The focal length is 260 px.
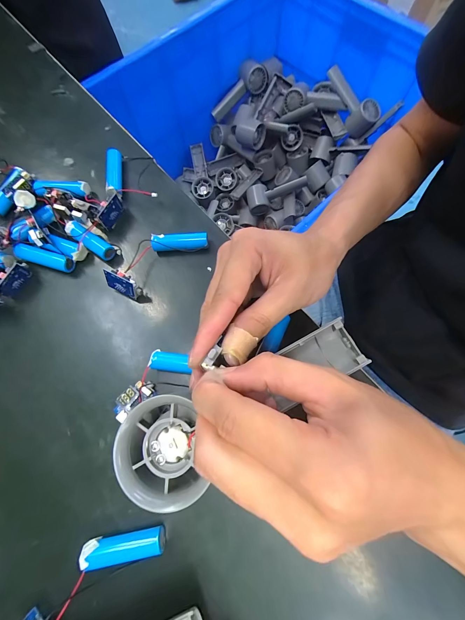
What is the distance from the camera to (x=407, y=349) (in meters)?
0.311

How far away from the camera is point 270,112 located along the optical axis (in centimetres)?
63.6

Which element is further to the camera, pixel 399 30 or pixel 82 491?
pixel 399 30

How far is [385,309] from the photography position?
323 mm

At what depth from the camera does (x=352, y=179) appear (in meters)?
0.276

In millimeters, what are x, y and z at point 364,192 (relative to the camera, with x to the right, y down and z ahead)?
(123, -110, 239)

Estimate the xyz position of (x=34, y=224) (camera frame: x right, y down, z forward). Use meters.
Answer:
(-0.164, -0.071, 0.212)

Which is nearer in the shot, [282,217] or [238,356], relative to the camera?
[238,356]

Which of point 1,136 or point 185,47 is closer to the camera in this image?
point 1,136

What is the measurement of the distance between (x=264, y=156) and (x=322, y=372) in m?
0.709

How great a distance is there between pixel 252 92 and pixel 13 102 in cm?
54.9

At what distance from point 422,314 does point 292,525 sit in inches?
11.84

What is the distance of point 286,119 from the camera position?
64.0 centimetres

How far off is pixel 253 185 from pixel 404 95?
350 millimetres

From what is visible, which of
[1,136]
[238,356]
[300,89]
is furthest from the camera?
[300,89]

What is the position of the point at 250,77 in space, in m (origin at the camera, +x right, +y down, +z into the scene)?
(0.044, -0.555, 0.612)

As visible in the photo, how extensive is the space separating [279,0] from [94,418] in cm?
89.4

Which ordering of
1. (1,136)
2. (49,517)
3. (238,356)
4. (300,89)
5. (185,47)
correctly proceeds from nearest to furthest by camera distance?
(238,356), (49,517), (1,136), (185,47), (300,89)

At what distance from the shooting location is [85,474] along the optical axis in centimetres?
18.8

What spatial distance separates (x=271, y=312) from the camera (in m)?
0.157

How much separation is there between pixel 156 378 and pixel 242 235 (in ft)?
0.432

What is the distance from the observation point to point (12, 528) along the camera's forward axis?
0.177 meters

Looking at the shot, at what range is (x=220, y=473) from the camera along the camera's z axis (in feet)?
0.338
